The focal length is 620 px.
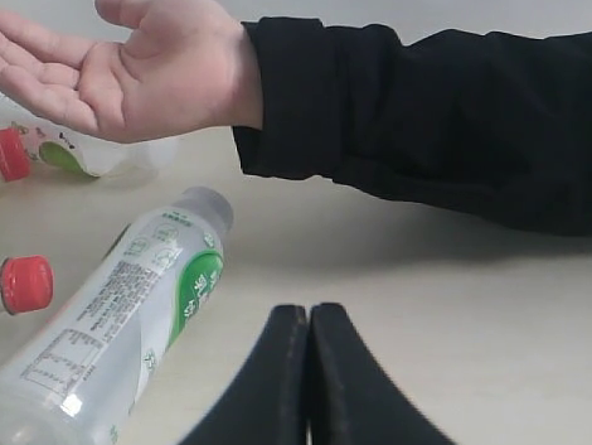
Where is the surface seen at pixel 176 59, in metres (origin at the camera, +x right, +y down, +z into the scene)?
(-0.058, -0.079, 0.297)

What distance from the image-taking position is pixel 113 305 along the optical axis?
29.5 centimetres

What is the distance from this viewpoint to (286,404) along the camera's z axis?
0.084 m

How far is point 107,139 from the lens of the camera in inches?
12.13

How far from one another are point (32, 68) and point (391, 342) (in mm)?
235

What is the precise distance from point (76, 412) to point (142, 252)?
0.286 ft

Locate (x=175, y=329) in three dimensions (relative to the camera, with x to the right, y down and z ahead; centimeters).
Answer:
(-6.1, 5.4, 32.2)

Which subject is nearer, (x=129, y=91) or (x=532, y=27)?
(x=129, y=91)

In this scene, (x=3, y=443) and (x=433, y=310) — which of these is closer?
(x=3, y=443)

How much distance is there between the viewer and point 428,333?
0.350m

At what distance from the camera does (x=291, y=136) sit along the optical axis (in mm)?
303

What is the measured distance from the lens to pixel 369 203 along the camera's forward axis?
44.7 centimetres

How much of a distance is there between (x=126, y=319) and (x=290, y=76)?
0.452 ft

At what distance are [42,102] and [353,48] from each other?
15.2 cm

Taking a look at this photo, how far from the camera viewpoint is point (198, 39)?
294mm

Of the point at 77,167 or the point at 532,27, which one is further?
the point at 532,27

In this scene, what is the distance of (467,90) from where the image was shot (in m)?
0.309

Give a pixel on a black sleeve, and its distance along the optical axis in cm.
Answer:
(466, 120), 31.2 cm

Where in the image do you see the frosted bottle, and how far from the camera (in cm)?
(107, 334), 28.5 cm
